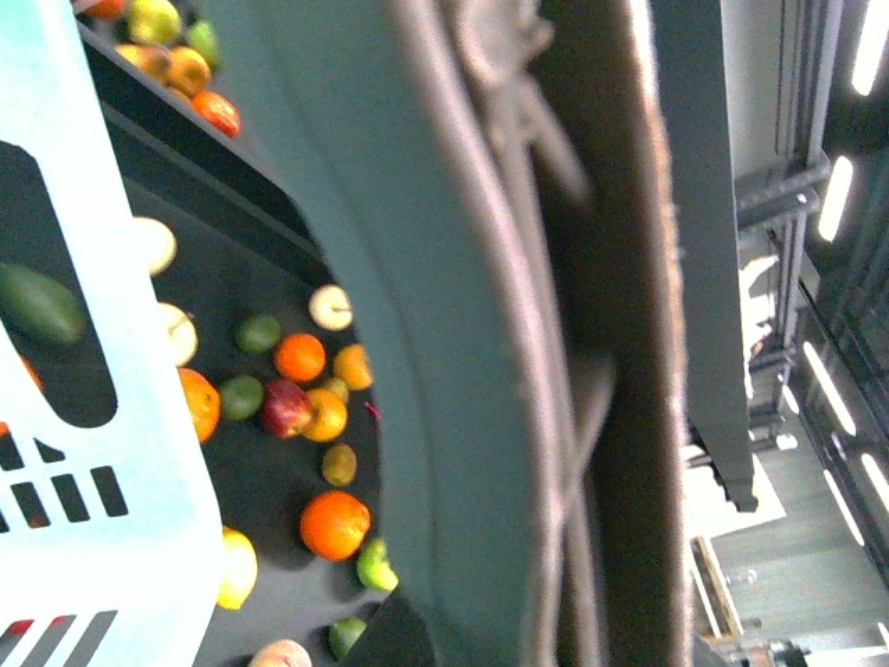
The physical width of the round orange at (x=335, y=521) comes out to 3.7 in.
